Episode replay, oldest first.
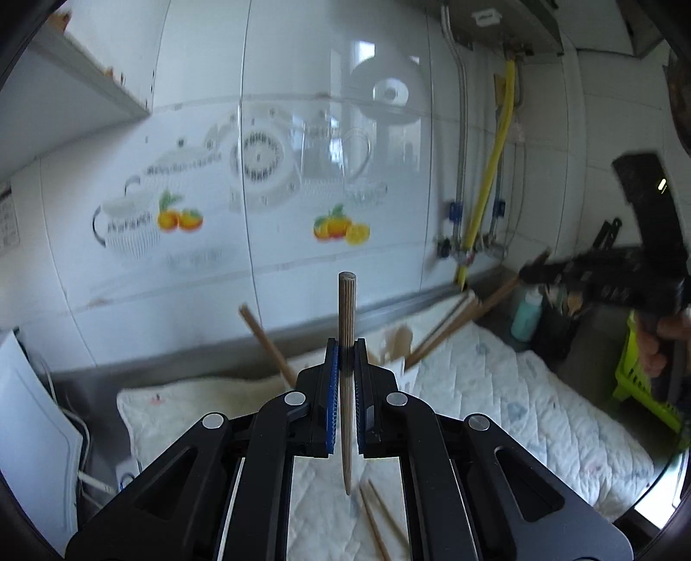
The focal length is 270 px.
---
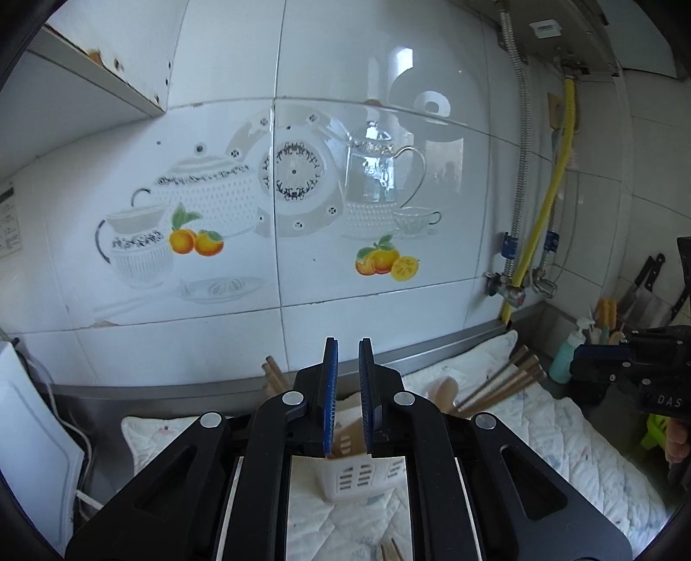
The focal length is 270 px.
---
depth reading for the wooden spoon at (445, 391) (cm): 31.8
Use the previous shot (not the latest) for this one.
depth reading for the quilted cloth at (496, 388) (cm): 42.2
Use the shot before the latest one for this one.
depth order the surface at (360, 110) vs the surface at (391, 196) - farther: surface at (391, 196)
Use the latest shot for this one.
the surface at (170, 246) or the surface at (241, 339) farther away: surface at (241, 339)
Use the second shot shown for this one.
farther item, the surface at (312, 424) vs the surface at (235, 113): surface at (235, 113)
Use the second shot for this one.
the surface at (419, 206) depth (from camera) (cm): 34.5
